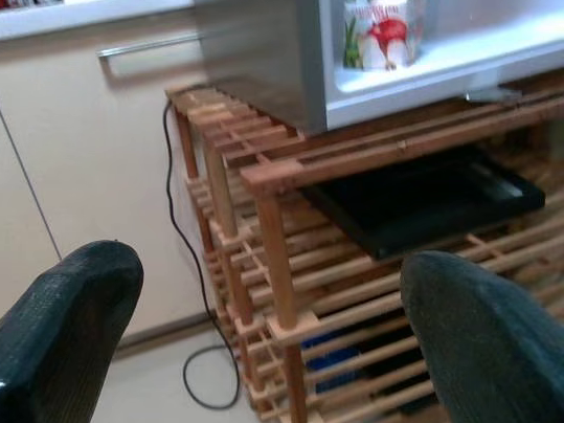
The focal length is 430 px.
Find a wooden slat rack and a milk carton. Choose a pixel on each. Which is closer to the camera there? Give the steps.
Wooden slat rack: pixel (316, 265), depth ≈ 57.0 cm
Milk carton: pixel (383, 22), depth ≈ 44.4 cm
Compare the depths: 44.4 < 57.0
Closer to the camera: milk carton
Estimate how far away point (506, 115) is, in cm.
41.6
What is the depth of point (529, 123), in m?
0.42
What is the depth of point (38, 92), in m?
0.73
